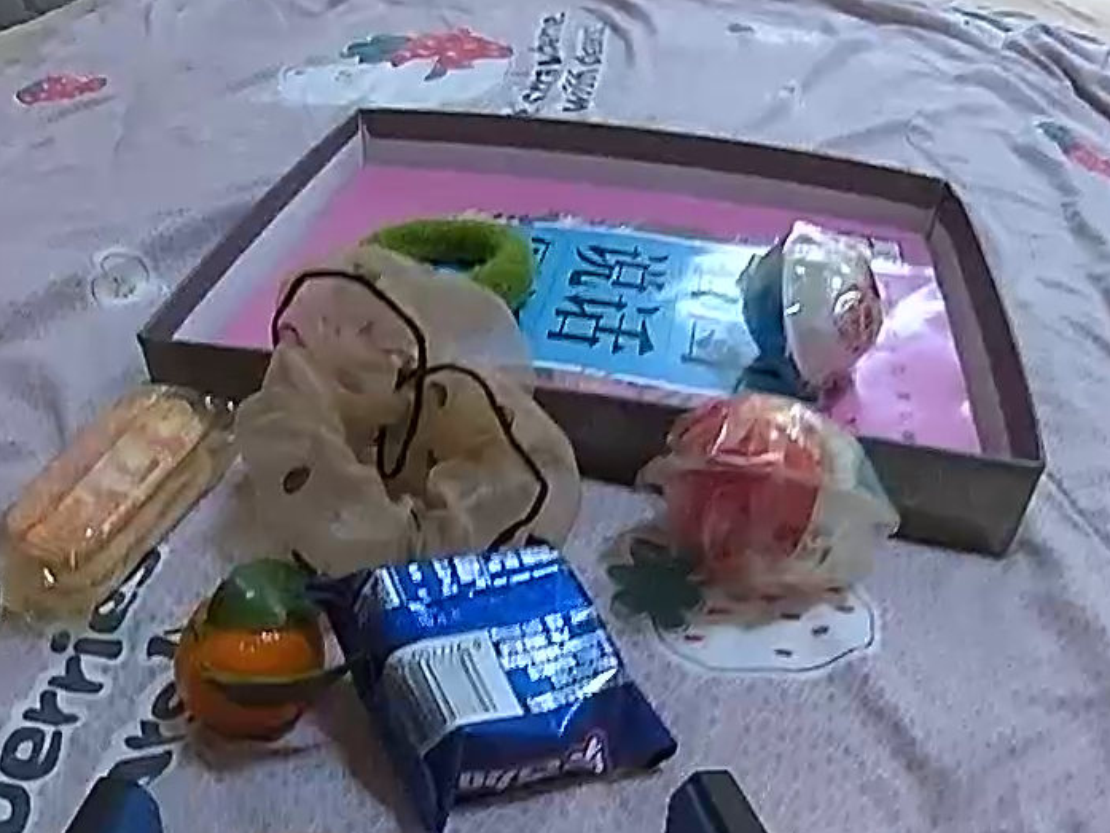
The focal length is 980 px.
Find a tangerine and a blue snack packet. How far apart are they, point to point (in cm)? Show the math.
Tangerine: at (249, 660), depth ≈ 22.1 cm
Blue snack packet: at (504, 677), depth ≈ 20.7 cm
Offset across the image ≈ 5.7 cm
Depth offset = 22.1 − 20.7 = 1.4 cm
Total distance = √(offset across the image² + depth offset²) = √(5.7² + 1.4²) = 5.9 cm
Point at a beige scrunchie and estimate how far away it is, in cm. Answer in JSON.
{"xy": [390, 445], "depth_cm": 27.6}
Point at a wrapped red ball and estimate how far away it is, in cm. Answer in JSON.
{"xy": [757, 483], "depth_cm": 22.4}
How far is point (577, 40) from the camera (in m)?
0.623
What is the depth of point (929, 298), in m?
0.368
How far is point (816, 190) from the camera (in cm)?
42.3
